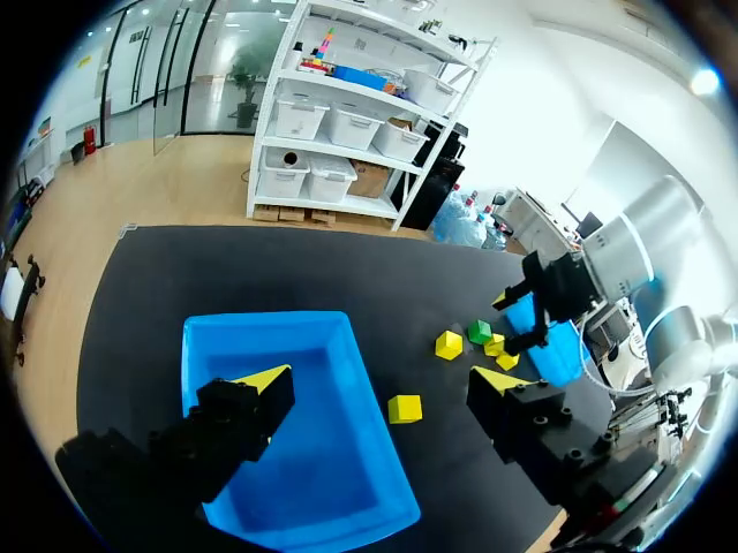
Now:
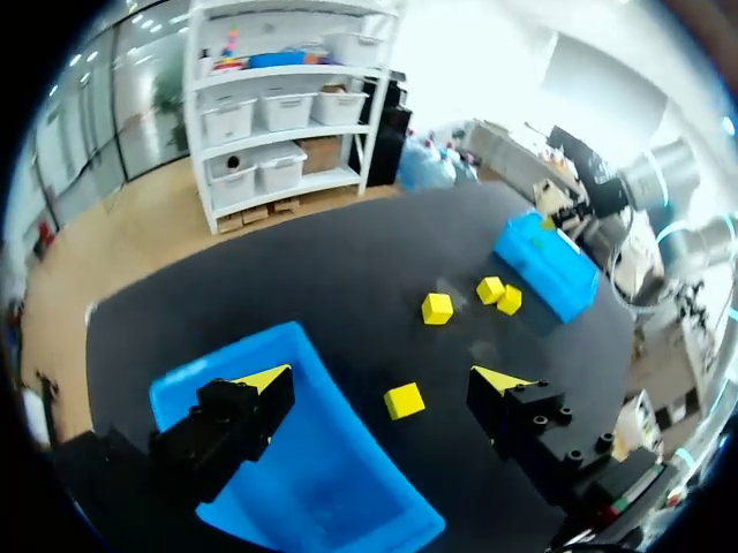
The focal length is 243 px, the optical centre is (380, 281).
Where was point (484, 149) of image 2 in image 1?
[519, 222]
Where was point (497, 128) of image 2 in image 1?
[536, 204]
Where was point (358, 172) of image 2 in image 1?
[397, 208]
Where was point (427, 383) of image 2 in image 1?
[428, 400]
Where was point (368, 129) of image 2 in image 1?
[419, 171]
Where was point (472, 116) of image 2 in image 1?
[515, 186]
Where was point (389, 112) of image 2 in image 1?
[442, 161]
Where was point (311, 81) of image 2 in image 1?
[383, 109]
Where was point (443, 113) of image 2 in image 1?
[491, 175]
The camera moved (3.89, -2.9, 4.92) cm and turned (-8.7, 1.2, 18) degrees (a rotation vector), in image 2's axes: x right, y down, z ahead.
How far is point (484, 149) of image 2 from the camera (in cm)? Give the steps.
Match in image 1: (519, 222)
Lens distortion: too large to triangulate
Depth by eye ≈ 275.0 cm
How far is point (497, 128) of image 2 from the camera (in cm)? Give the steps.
Match in image 1: (536, 204)
Lens distortion: too large to triangulate
Depth by eye ≈ 209.9 cm
